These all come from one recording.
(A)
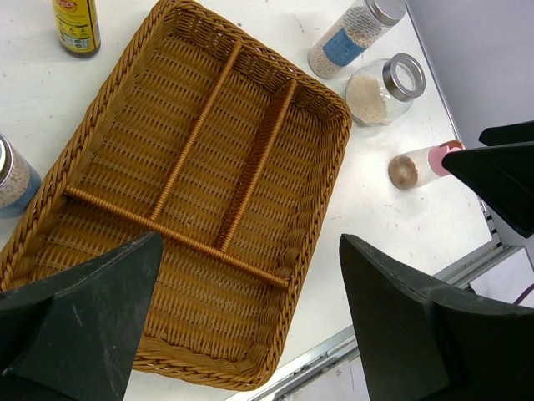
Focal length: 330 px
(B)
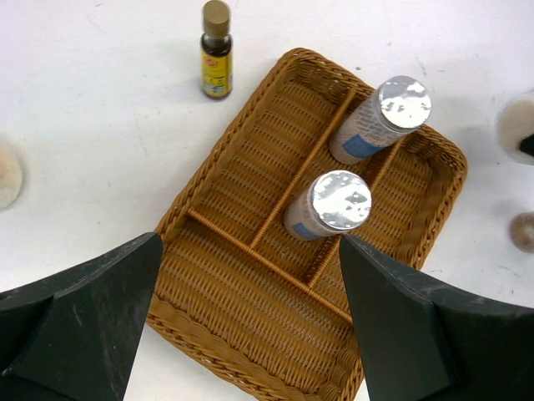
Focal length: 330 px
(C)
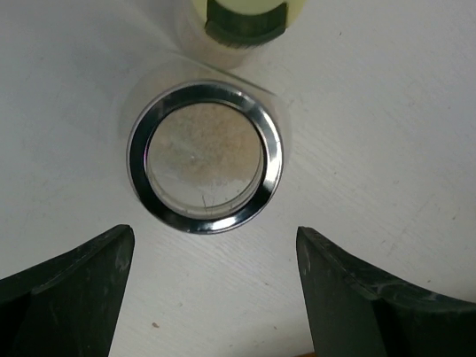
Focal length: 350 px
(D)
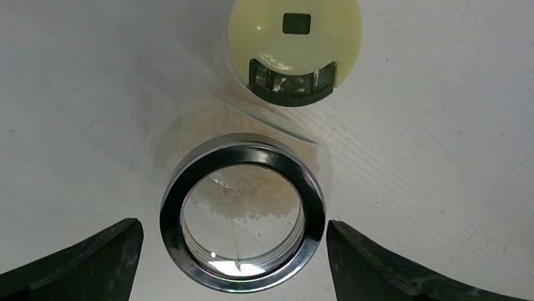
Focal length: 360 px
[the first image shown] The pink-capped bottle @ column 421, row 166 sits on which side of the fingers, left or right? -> right
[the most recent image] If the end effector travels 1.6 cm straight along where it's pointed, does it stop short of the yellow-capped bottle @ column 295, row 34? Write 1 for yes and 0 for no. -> 1
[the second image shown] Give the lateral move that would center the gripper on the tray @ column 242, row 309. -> left by 1.9 cm
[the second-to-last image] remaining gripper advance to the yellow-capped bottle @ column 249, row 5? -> 5.7 cm
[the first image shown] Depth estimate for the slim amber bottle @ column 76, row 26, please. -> 34.1 cm
